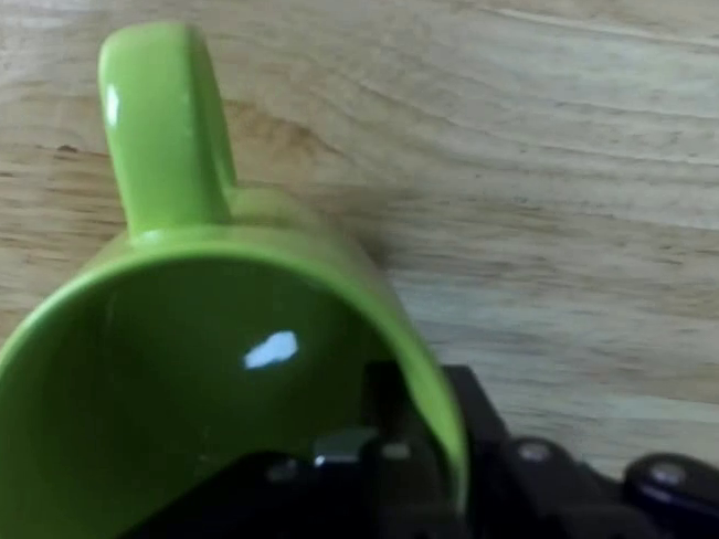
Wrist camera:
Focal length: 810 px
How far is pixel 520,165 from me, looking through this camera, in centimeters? I'd estimate 23.3 cm.
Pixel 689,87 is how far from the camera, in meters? Approximately 0.232 m.
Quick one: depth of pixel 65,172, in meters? It's roughly 0.226 m from the lens.
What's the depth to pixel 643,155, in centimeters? It's 23.5 cm away.
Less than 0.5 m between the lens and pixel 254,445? yep
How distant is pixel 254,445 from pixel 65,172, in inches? Around 3.7 in.
